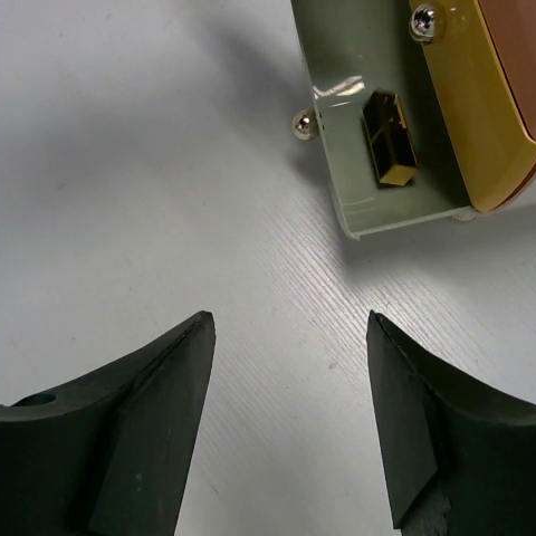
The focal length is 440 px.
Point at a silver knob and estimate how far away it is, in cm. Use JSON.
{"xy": [428, 21], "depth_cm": 25.8}
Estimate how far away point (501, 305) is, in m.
0.353
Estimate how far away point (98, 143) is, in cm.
41.4
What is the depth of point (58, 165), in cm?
41.1
